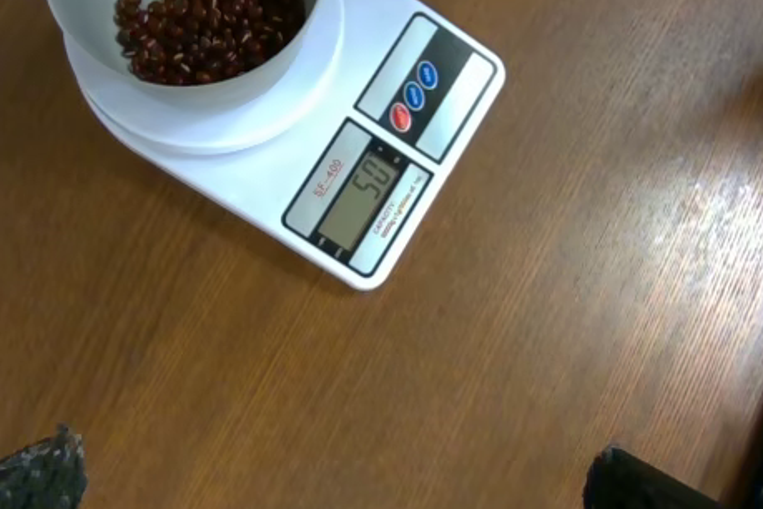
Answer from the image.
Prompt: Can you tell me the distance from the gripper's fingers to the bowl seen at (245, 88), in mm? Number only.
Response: 189

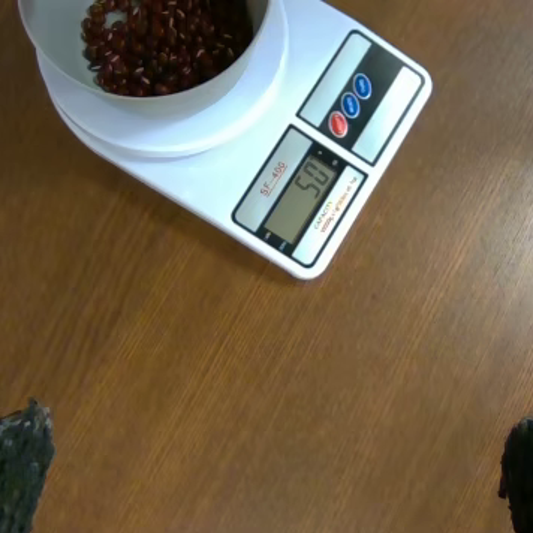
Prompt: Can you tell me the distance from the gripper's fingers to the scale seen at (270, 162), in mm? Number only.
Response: 212

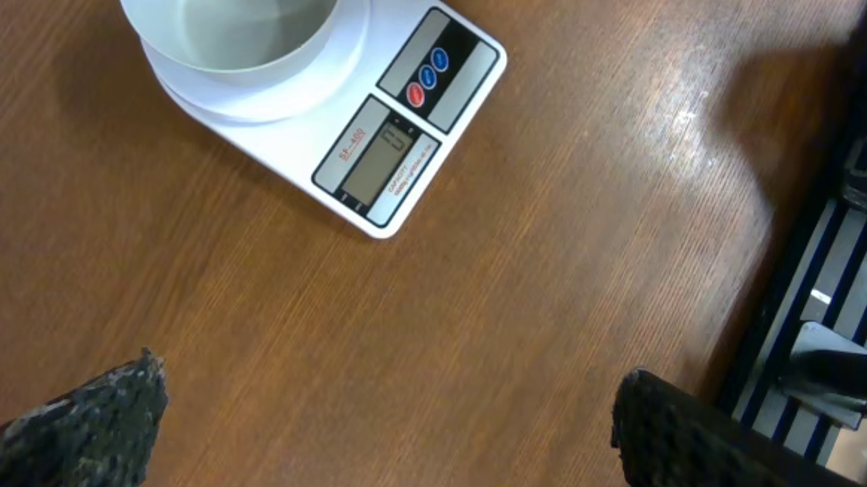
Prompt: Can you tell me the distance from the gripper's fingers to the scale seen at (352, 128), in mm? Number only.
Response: 230

